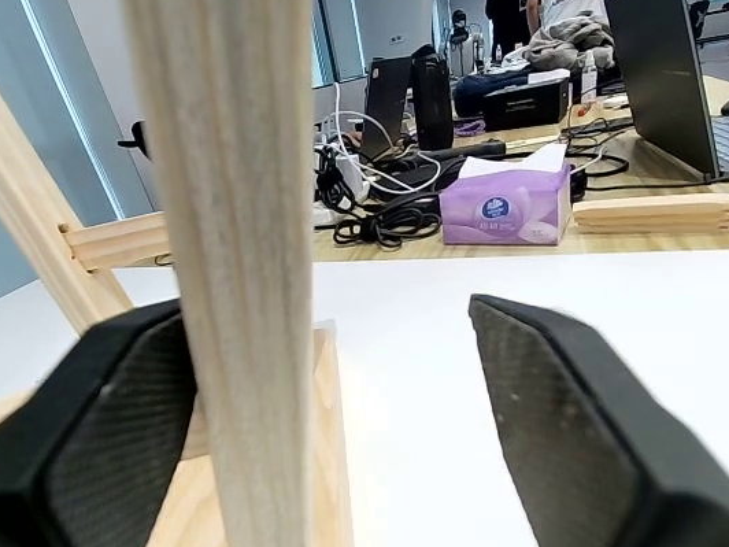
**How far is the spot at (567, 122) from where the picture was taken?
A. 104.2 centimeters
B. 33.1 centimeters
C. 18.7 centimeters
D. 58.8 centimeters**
A

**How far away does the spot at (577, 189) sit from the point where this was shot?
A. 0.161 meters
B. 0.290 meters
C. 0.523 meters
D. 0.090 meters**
C

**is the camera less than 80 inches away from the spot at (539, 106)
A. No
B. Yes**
B

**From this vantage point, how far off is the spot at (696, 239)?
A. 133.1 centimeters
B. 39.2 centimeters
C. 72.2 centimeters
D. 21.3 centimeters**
B

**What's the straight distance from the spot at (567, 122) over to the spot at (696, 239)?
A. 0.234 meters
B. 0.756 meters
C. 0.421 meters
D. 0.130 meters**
B

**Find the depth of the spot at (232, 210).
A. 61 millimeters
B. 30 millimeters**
A

